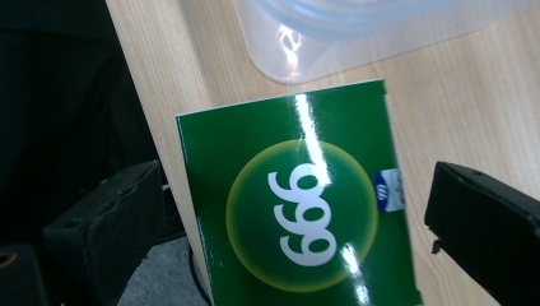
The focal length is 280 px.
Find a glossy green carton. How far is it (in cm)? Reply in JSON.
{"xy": [294, 181], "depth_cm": 9.7}
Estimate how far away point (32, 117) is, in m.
0.18
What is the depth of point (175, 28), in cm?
17.3
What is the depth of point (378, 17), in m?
0.17
